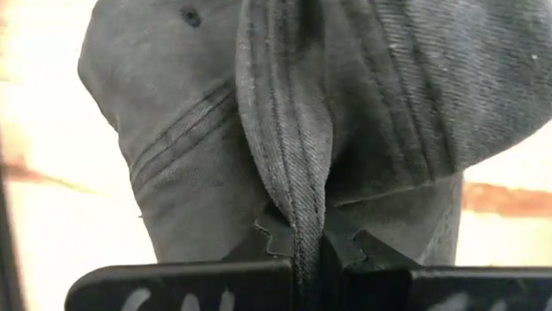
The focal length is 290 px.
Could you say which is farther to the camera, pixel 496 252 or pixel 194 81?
pixel 496 252

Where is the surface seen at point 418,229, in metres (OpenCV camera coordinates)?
(0.058, 0.030, 0.116)

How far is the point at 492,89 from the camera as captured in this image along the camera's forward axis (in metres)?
0.080

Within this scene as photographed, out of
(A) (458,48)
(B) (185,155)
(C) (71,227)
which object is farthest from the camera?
(C) (71,227)

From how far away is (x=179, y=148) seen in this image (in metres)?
0.098

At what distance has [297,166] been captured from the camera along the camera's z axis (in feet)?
0.255

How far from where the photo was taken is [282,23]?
0.083 metres

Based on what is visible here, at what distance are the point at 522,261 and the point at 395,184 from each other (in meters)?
0.114

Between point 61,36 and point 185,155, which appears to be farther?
point 61,36

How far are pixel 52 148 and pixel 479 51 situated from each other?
211 mm

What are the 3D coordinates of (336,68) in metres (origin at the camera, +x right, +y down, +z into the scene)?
(0.018, -0.026, 0.084)

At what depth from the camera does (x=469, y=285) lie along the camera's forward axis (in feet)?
0.115

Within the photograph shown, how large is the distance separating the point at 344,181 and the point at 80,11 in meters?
0.153

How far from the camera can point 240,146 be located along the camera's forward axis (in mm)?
97

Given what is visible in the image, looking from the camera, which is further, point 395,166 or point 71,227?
point 71,227

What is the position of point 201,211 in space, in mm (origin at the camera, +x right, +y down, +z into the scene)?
(-26, 19, 99)

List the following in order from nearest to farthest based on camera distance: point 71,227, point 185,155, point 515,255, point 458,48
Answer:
point 458,48 → point 185,155 → point 515,255 → point 71,227

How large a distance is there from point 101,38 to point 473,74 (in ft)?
0.424

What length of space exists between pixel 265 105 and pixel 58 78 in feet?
0.461

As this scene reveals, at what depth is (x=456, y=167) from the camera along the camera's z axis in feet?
0.287

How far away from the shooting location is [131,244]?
0.183 m

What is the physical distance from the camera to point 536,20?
0.077 metres

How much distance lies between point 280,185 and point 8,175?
19.8cm
